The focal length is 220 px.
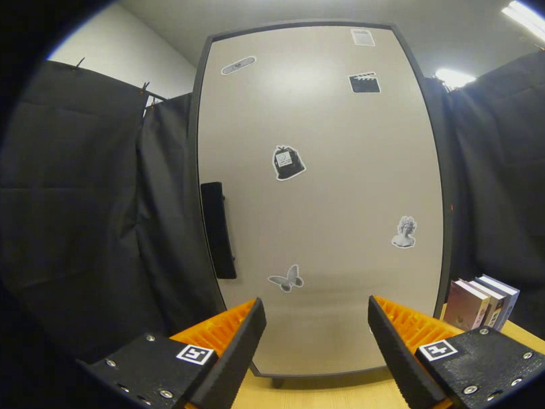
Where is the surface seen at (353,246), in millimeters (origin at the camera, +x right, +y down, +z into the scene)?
(105, 64, 272)

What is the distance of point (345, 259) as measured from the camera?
27.5 cm

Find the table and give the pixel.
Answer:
(319, 407)

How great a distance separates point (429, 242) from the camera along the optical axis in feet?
0.816

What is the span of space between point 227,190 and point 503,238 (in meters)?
1.015

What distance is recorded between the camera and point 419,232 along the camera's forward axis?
0.251 metres

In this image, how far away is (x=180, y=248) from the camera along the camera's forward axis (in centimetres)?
107.2

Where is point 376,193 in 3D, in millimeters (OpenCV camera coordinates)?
(134, -18, 261)

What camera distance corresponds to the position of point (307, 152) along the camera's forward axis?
0.905ft

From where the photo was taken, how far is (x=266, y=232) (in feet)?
0.958

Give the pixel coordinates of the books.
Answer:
[480,303]

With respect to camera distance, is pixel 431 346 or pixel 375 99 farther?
pixel 375 99

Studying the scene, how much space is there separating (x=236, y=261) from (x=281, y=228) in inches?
3.42

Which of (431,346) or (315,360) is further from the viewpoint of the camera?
(315,360)

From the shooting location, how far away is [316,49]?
264 mm

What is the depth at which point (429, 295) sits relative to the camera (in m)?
0.253

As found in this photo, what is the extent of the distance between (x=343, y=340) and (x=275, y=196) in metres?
0.290

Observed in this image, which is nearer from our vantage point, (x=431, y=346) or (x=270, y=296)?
(x=431, y=346)

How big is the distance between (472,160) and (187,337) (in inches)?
44.49
